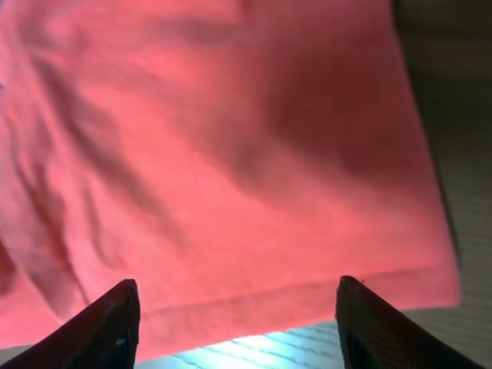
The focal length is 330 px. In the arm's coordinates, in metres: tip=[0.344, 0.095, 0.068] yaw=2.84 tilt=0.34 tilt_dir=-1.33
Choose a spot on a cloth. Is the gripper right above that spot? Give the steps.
Cloth: at (219, 154)
Going straight down, the gripper lands at: (263, 230)
Gap right in the image: about -0.023 m
Gap up in the image: about 0.039 m
Image right, in the arm's axes = (cos(yaw), sin(yaw)) = (cos(2.84), sin(2.84)) = (-0.955, 0.297)
Image up, in the arm's axes = (-sin(yaw), cos(yaw)) = (-0.297, -0.955)
Move = gap right * image right + gap up * image up = -0.023 * (-0.955, 0.297) + 0.039 * (-0.297, -0.955) = (0.010, -0.044) m
Target = tip + move = (0.344, 0.095) + (0.010, -0.044) = (0.354, 0.051) m
Distance to move = sqrt(0.010^2 + (-0.044)^2) = 0.045 m
Lined up (within 0.02 m)? 0.045 >= 0.02, so no
